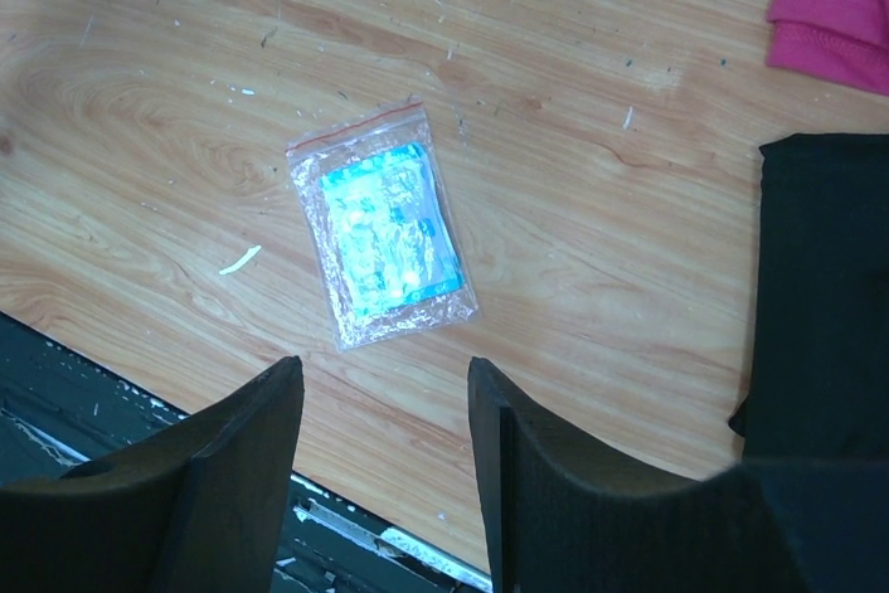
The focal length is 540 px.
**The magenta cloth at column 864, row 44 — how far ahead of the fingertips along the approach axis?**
0.172m.

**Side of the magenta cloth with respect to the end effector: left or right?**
Right.

